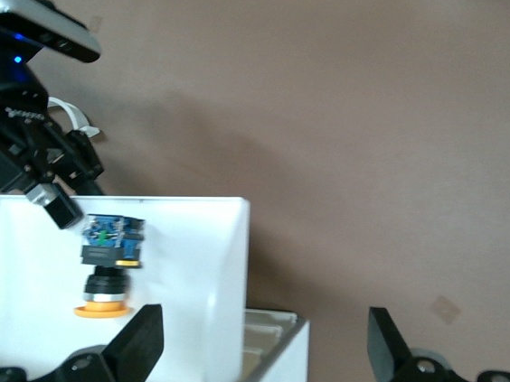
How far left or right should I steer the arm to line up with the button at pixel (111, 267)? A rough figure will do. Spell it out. thirteen centimetres left
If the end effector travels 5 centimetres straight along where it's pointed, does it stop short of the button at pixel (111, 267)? yep
